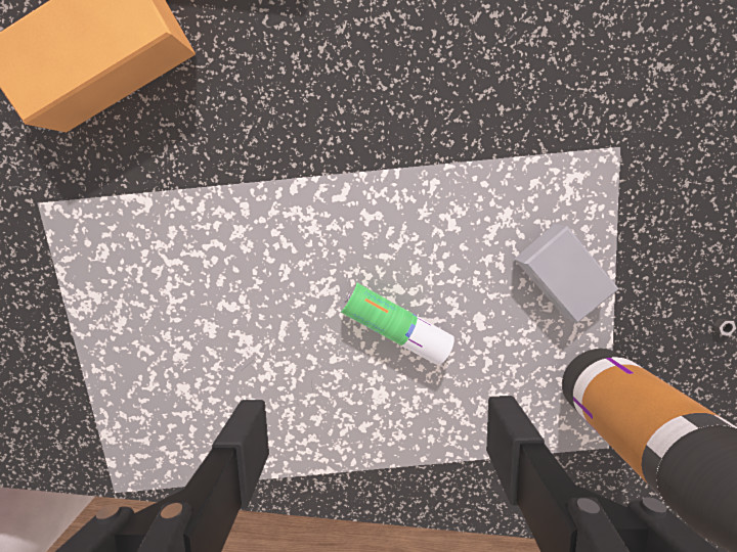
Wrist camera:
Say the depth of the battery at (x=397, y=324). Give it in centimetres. 23.5 centimetres from the camera.
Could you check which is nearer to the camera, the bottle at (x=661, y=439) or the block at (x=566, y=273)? The bottle is nearer.
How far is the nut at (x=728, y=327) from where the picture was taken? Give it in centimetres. The nut at (x=728, y=327) sits about 25.8 centimetres away.
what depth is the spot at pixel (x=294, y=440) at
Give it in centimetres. 27.3 centimetres from the camera.
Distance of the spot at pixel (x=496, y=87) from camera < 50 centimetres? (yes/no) Yes.
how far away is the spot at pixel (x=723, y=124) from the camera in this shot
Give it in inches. 9.2 inches.
